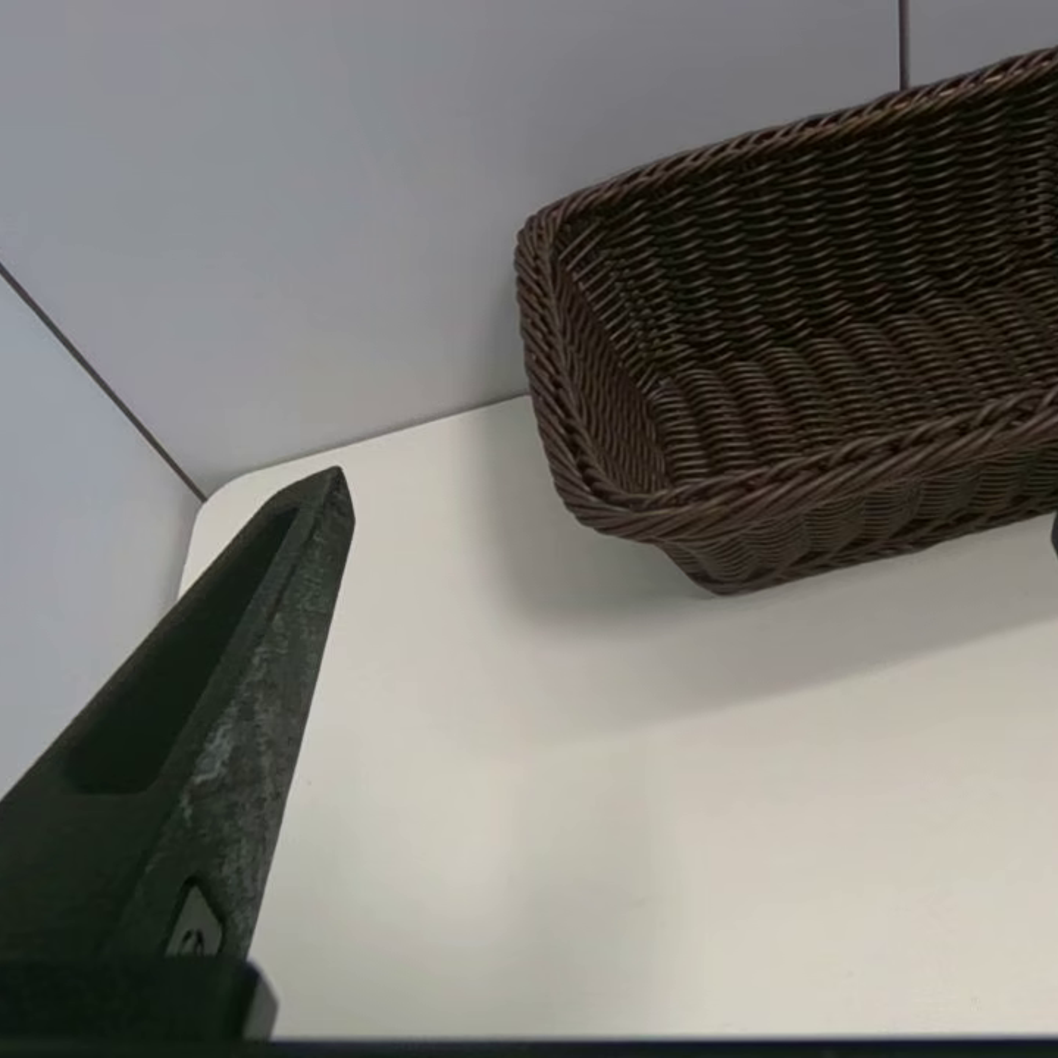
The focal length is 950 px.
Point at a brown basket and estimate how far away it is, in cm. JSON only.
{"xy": [964, 296], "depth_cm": 45.8}
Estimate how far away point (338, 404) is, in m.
0.498
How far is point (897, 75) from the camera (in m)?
0.406
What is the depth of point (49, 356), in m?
0.435
